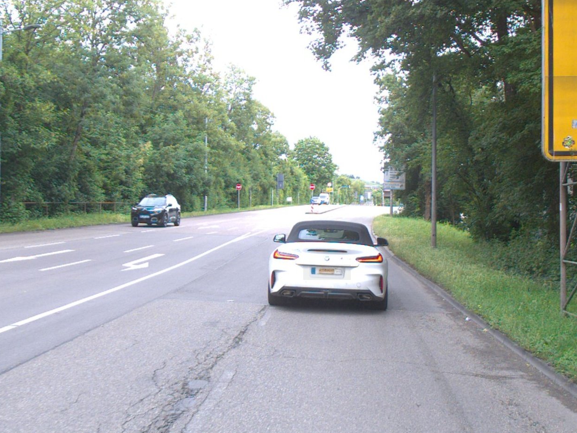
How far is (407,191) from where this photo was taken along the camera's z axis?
2771 inches

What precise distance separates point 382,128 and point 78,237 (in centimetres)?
3494

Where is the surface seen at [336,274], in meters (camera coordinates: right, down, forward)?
(0.67, 0.78, 10.76)

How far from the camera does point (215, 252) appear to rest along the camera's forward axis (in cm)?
2367

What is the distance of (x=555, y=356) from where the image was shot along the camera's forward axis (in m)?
7.52

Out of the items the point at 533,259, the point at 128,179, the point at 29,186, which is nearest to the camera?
the point at 533,259

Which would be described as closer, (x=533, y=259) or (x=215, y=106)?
(x=533, y=259)

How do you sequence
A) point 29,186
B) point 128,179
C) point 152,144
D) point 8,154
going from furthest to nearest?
1. point 152,144
2. point 128,179
3. point 29,186
4. point 8,154

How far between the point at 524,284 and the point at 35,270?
1005cm

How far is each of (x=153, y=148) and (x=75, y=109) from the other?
2165cm

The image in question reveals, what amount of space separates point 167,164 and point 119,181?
6962mm

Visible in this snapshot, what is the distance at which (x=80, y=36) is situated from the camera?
124 ft

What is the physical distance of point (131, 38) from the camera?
121 feet

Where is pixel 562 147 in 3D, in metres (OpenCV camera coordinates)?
(3.41, -0.82, 9.55)

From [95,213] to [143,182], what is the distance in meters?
8.86

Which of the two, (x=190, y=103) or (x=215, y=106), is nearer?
(x=190, y=103)

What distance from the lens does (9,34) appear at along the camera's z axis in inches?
1160

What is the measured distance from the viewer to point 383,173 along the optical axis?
6741cm

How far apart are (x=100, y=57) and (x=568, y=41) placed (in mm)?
30123

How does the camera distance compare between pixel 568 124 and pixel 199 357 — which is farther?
pixel 568 124

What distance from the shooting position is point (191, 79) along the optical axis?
66815 mm

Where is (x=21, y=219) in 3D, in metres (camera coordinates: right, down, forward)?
(-11.50, 0.13, 31.93)

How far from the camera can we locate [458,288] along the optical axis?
1309 centimetres
